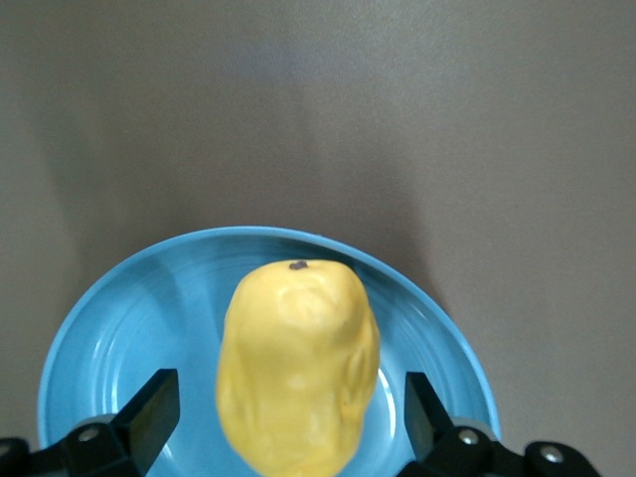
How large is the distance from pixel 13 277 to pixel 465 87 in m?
0.223

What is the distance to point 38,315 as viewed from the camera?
7.34 inches

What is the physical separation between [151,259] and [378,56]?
124 millimetres

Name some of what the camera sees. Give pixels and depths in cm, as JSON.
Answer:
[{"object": "lumpy yellow potato", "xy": [297, 362], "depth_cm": 12.2}]

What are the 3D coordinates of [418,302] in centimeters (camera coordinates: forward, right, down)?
(15.6, 4.0, 2.5)

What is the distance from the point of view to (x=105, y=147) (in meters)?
0.169

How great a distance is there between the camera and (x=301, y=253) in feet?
0.510

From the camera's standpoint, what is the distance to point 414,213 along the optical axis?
164 millimetres

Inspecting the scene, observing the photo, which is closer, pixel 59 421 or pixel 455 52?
pixel 455 52

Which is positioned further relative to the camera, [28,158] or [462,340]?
[28,158]

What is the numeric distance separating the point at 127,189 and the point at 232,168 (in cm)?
4.9

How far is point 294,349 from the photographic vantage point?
0.122 m

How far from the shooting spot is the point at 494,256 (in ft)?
0.543

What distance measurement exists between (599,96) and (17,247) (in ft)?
0.865

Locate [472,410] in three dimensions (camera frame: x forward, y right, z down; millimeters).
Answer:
(163, 65, 73)

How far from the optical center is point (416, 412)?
0.129 meters

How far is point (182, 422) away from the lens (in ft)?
0.593
